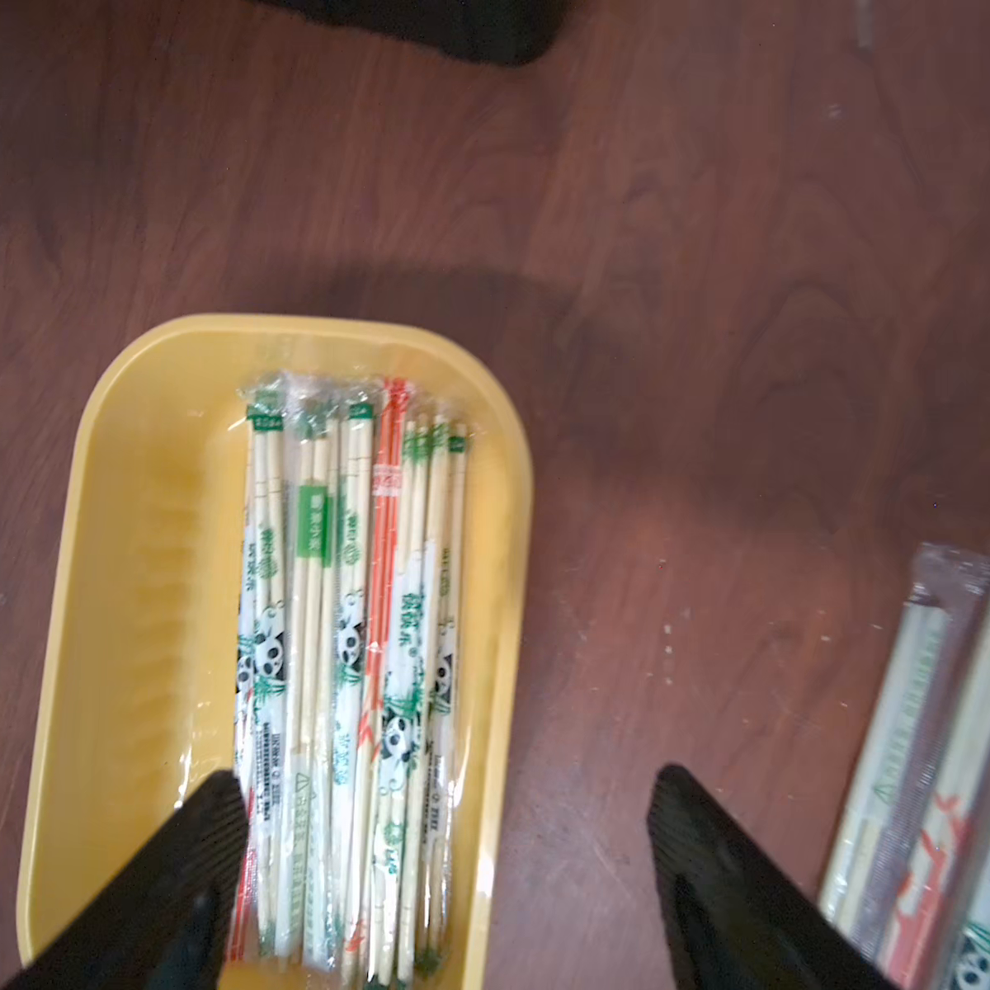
Query: How far to go forward till I'm level with the storage box at (148, 601)?
Result: 125 millimeters
Query: Teleop check — nudging the hand 50 millimeters forward, would it still be short of the paired disposable chopsticks at (353, 601)?
Result: Yep
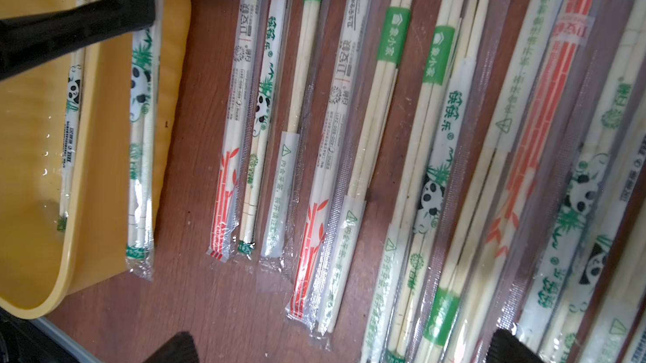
Query: How far to go forward till I'm level with the shallow yellow tray at (4, 196)?
Result: 149 millimeters
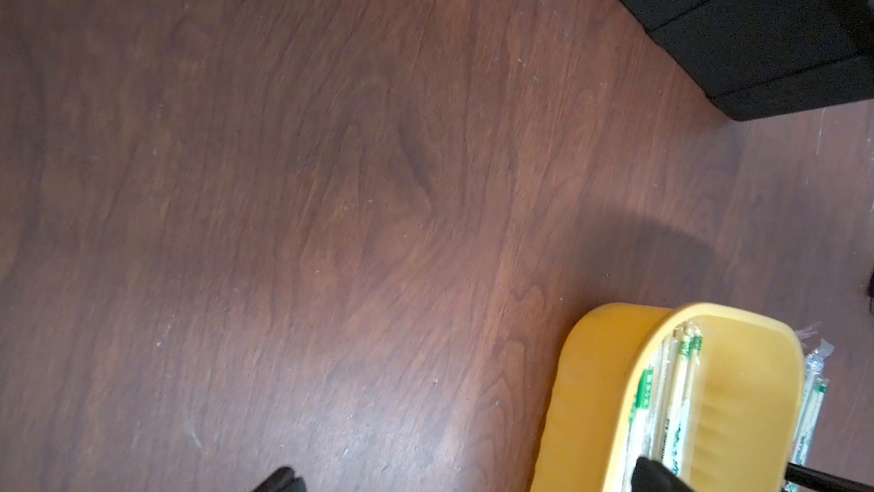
Query: How far to go forward till I'm level with the tray at (585, 413)?
Result: 74 millimeters
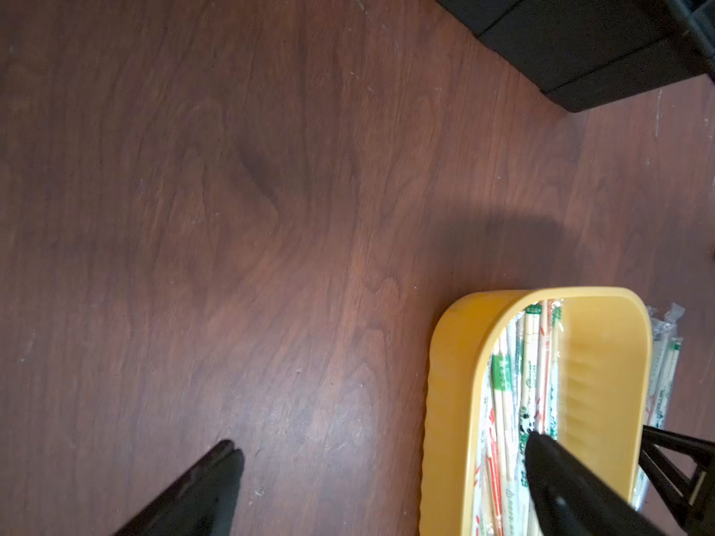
Query: How far to go forward till I'm level with the shallow yellow tray at (452, 371)?
Result: 73 millimeters
